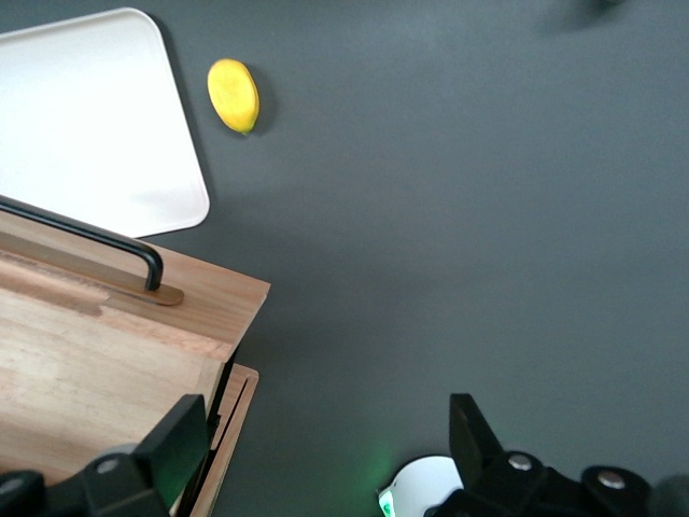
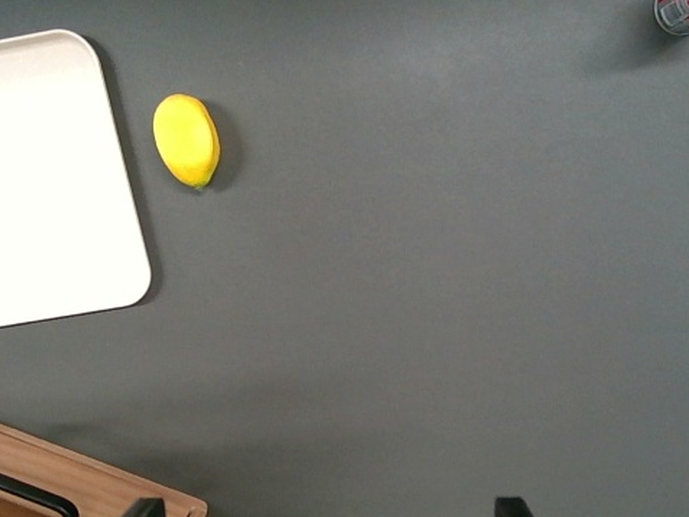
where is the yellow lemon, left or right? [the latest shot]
left

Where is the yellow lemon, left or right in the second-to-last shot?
left

